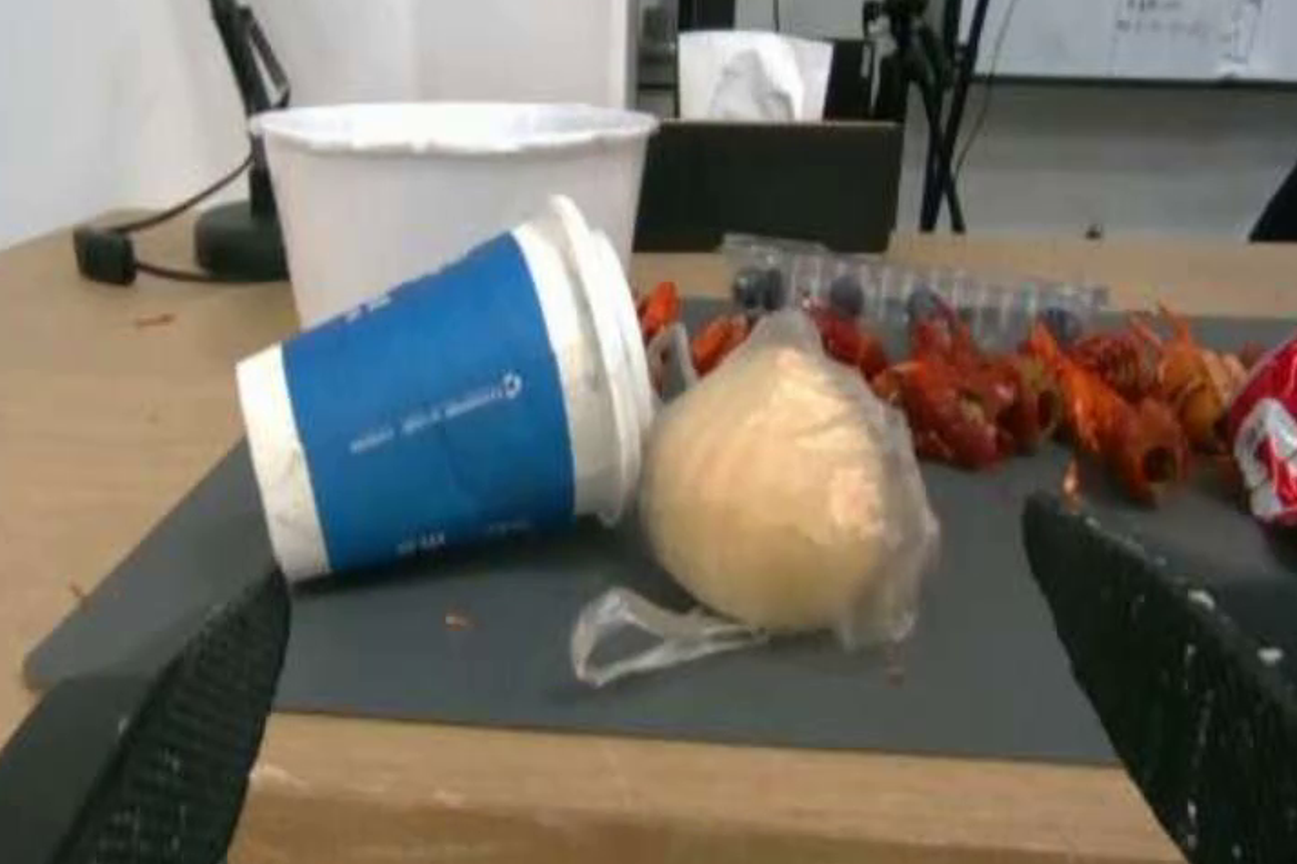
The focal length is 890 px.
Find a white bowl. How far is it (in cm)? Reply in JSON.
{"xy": [392, 186], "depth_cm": 41.2}
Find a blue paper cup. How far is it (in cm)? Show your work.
Position in the image: (477, 404)
Endpoints: (248, 437), (640, 346)
Span in pixels = sqrt((640 - 248)^2 + (437 - 346)^2) = 402 px
Actual span: about 12.4 cm
Depth = focal length * actual span / span in pixels = 890 * 12.4 / 402 = 27.5 cm
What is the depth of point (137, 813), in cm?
8.2
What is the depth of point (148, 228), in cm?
72.4
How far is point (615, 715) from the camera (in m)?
0.238
